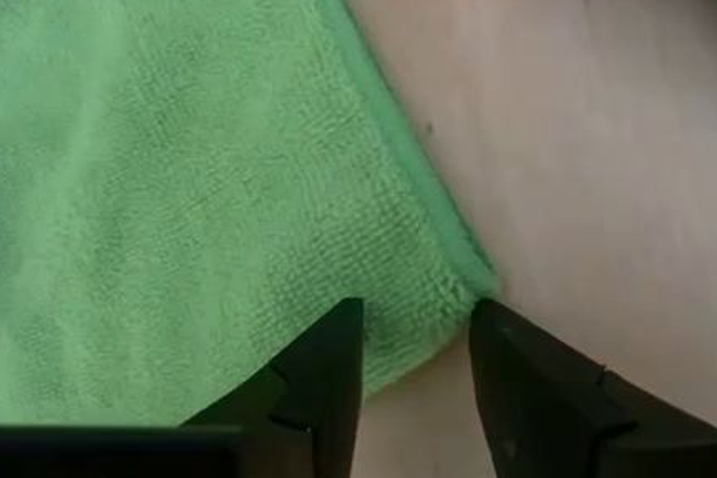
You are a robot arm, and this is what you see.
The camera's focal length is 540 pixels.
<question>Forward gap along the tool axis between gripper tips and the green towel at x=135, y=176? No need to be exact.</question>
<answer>The green towel at x=135, y=176 is 4 centimetres ahead.</answer>
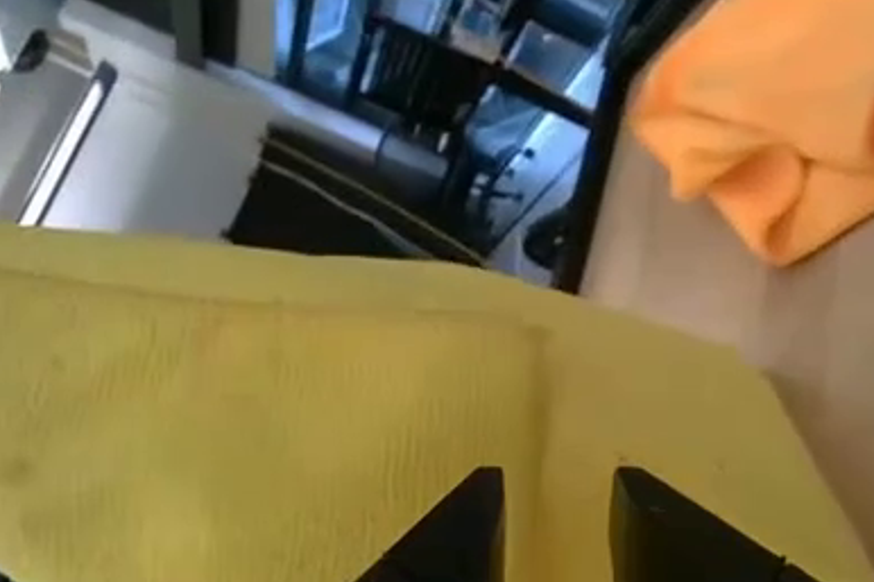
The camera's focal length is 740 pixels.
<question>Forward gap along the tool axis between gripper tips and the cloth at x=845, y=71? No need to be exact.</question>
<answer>The cloth at x=845, y=71 is 25 centimetres ahead.</answer>
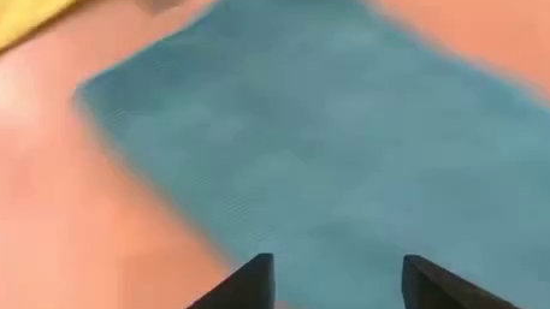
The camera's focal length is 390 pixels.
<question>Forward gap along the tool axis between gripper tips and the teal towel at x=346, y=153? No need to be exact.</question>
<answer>The teal towel at x=346, y=153 is 8 centimetres ahead.</answer>
